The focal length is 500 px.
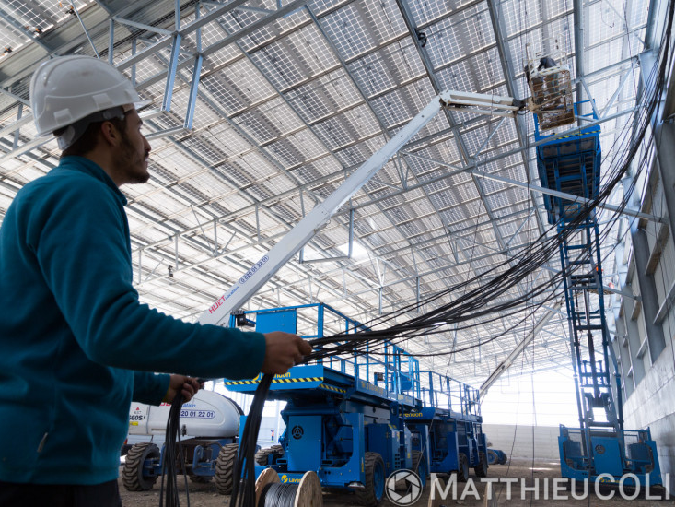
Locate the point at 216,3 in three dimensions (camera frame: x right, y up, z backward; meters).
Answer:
(-2.19, 4.53, -8.97)

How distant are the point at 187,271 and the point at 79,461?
68.2 feet

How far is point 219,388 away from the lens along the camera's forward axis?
40621 mm

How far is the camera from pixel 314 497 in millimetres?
4684

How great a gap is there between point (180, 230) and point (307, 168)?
18.5ft

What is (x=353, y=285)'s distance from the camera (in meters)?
24.9

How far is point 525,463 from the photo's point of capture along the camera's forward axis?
1100 inches

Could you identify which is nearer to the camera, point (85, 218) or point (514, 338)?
point (85, 218)

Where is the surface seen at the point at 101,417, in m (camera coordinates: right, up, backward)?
(-0.63, -0.43, -1.31)

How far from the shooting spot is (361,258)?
70.6 ft

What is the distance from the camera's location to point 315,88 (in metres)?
12.3

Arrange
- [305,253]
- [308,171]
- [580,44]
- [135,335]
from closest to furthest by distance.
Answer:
[135,335]
[580,44]
[308,171]
[305,253]

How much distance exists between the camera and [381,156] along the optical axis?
937 cm

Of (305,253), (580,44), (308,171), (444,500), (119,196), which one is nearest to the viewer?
(119,196)

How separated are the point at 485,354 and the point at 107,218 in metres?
41.7

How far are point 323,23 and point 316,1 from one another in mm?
528

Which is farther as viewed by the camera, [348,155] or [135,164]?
[348,155]

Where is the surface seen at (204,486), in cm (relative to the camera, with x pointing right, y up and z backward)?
(-305, -535, -1139)

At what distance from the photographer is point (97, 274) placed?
3.86 feet

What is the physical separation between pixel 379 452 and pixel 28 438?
30.2 ft

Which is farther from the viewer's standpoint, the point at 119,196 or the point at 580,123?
the point at 580,123

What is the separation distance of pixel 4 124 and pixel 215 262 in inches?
391

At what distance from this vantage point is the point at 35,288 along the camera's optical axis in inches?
50.5
